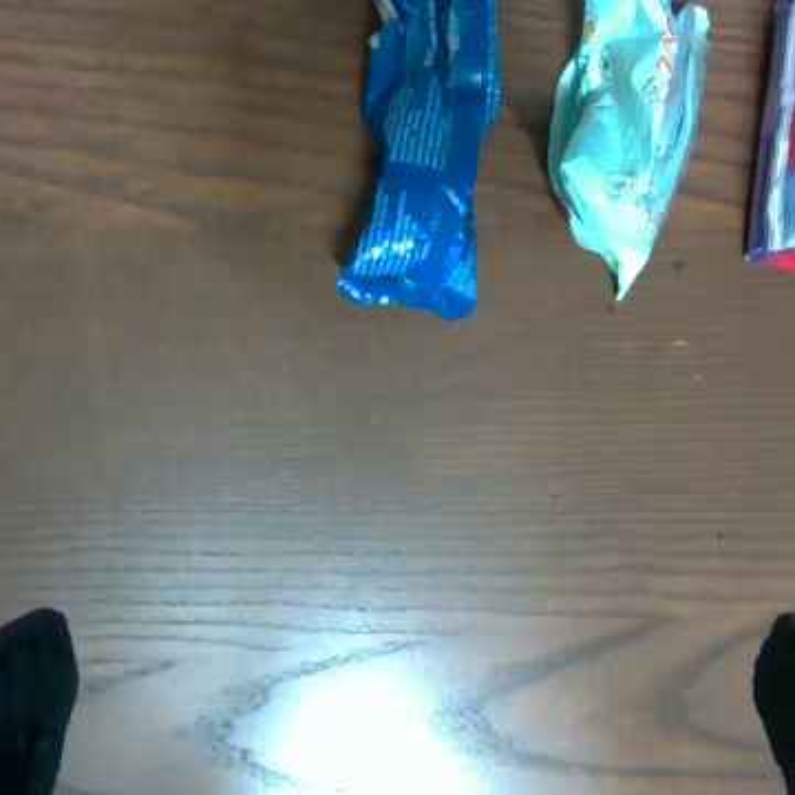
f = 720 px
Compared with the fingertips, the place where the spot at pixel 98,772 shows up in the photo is lower.
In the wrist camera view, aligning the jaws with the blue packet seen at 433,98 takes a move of 0.3 inches right and 2.2 inches up.
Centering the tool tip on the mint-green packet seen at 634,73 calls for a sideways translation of 3.4 inches right.
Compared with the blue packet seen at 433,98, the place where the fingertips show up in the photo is lower.
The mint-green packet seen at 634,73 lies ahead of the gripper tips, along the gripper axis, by 9.3 inches.
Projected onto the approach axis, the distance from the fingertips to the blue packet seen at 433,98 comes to 8.9 inches.
